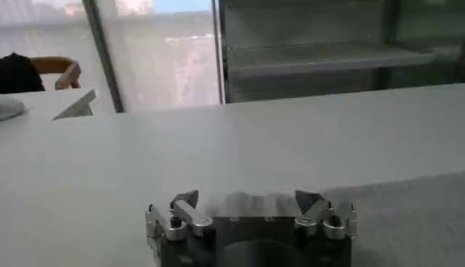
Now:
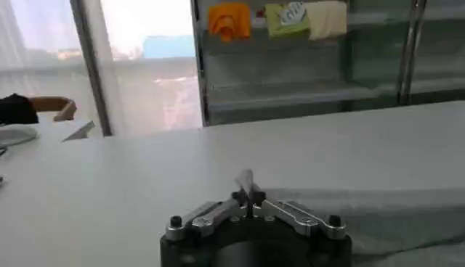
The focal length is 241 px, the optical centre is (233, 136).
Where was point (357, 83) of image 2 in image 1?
[402, 45]
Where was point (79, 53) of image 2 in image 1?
[83, 8]
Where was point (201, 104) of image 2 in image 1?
[219, 68]
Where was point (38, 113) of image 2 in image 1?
[41, 75]
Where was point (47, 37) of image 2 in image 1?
out of view
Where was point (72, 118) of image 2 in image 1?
[76, 83]
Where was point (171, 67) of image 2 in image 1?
[183, 24]
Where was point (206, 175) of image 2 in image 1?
[243, 189]
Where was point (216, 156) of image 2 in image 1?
[252, 153]
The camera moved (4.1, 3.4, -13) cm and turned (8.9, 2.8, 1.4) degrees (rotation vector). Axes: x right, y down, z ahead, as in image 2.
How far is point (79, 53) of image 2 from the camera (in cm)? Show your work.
Match in image 1: (83, 8)
Lens distortion: small
With the camera's turn undone = (83, 8) rotated by (-8.9, -2.8, -1.4) degrees = (74, 53)
Shift in x = 74 - 79 = -5 px, too small to triangulate
Estimated depth ≈ 157.1 cm
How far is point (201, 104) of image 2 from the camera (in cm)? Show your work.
Match in image 1: (219, 68)
Lens distortion: small
With the camera's turn undone = (219, 68) rotated by (-8.9, -2.8, -1.4) degrees = (207, 107)
Shift in x = 207 - 201 = 6 px, too small to triangulate
Estimated depth ≈ 104.5 cm
